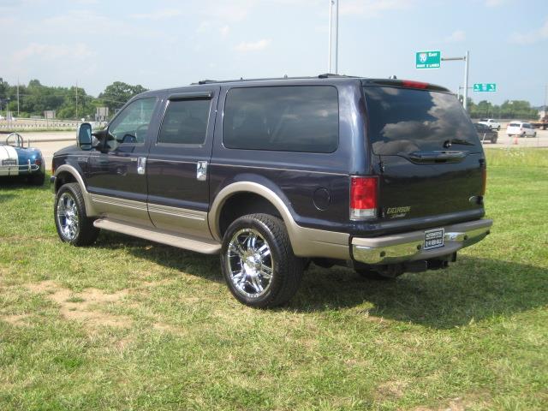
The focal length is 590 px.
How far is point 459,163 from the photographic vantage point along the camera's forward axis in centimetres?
491

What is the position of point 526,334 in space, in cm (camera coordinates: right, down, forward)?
(189, 96, 439)

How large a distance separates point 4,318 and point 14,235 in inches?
129

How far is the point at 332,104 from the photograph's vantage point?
4512mm

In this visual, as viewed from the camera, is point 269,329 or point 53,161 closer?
point 269,329

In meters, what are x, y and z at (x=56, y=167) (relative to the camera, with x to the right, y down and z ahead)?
(-2.78, -0.49, 7.47)

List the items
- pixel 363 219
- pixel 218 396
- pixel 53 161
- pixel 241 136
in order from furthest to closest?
pixel 53 161, pixel 241 136, pixel 363 219, pixel 218 396

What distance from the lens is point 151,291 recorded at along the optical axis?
5406mm

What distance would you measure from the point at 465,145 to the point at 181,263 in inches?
128

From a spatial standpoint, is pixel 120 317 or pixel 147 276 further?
pixel 147 276

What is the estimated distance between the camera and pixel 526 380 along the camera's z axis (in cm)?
362

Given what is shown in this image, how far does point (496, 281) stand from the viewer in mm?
5828

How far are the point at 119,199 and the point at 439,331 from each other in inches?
143

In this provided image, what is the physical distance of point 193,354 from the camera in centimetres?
394

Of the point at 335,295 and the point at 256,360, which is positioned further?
the point at 335,295

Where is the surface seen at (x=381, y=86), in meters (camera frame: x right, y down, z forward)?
(0.84, -0.93, 4.59)

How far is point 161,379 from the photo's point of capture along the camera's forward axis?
11.7 feet

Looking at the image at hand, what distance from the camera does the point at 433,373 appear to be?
374 cm

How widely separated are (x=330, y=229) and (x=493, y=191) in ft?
29.1

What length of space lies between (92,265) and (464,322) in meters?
3.83

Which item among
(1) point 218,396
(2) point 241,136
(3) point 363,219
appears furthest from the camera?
(2) point 241,136

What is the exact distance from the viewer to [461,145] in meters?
5.04

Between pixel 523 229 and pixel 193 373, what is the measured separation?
19.9ft
